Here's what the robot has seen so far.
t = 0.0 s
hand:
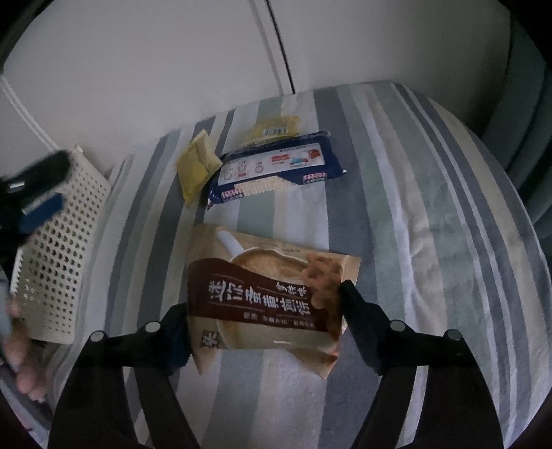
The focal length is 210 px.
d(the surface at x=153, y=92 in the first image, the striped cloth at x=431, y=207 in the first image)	32.3 centimeters
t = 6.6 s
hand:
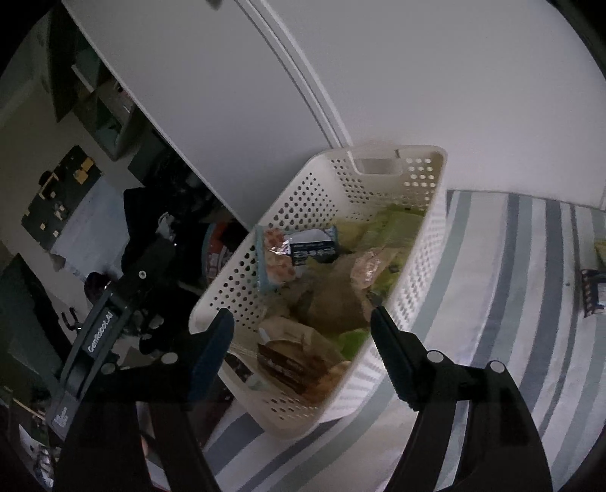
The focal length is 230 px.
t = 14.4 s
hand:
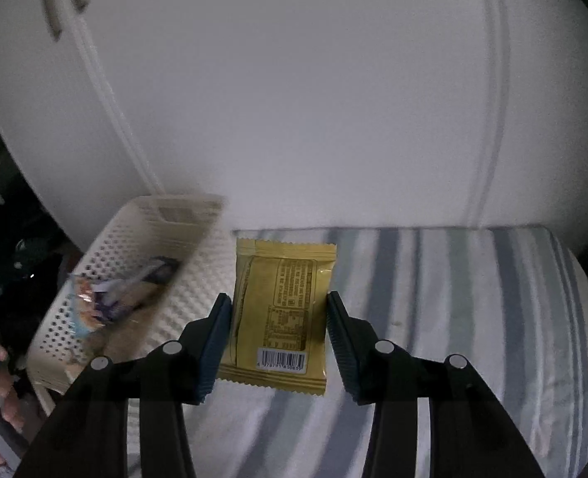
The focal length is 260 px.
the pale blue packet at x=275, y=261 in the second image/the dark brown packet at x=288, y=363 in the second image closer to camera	the dark brown packet
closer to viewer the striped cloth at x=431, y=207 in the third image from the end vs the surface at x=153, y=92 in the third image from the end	the striped cloth at x=431, y=207 in the third image from the end
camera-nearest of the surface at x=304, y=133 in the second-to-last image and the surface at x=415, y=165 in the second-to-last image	the surface at x=415, y=165 in the second-to-last image
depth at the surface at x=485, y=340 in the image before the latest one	16.0 centimeters
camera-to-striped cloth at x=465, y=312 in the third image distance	21.4 centimeters
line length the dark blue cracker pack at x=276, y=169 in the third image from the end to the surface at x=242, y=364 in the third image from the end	13.4 centimeters
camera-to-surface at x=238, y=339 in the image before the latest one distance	26.6 centimeters
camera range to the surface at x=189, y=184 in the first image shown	19.1 centimeters
